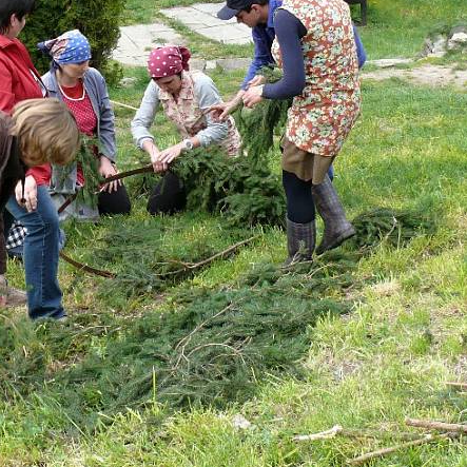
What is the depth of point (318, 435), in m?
3.521
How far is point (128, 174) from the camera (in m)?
6.336
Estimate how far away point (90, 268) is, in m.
5.723
